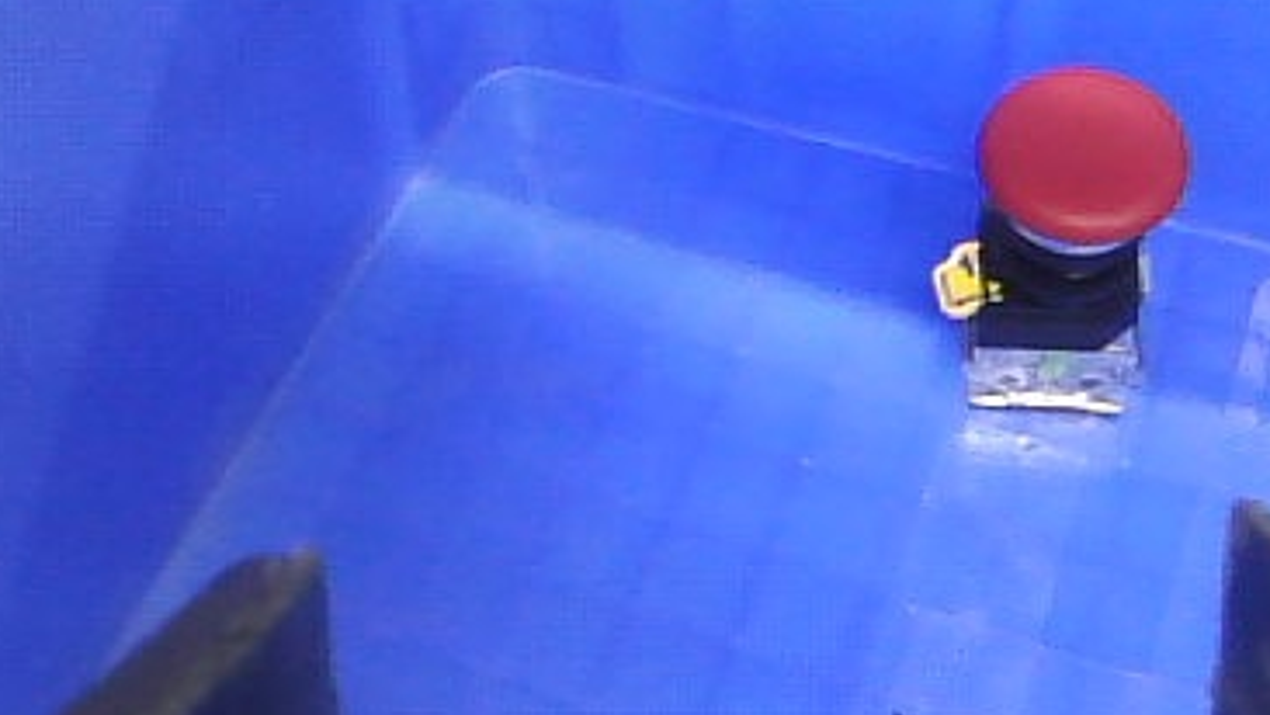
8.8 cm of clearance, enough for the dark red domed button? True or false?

True.

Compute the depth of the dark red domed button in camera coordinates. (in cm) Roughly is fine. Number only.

31

